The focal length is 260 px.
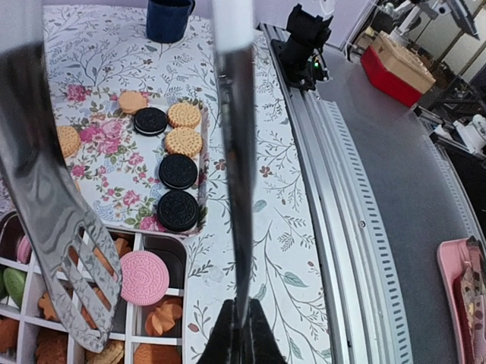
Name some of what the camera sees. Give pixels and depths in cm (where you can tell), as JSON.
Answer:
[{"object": "red box", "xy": [395, 68], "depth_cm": 60.1}, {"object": "slotted blade", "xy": [69, 251]}, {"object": "pink cookie", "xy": [145, 278], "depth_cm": 18.2}]

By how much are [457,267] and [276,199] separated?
0.410m

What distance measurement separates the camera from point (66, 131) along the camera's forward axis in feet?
0.892

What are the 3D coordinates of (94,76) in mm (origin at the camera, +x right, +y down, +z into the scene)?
(-241, -168, 358)

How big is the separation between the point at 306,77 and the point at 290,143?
0.207 m

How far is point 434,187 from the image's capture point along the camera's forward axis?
48.4cm

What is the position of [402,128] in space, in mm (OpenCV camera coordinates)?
(420, -132, 577)

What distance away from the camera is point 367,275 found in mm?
306

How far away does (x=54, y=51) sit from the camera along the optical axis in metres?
0.365

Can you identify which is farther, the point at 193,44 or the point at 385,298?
the point at 193,44

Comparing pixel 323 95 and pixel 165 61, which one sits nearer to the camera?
pixel 165 61

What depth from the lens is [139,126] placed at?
311mm

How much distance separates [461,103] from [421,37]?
1974 millimetres

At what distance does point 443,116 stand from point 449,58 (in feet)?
7.027

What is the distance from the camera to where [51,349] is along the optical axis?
0.138 m

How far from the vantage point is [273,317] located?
0.247 meters

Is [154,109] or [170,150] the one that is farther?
[154,109]

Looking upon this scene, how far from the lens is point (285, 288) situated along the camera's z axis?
26.9 cm
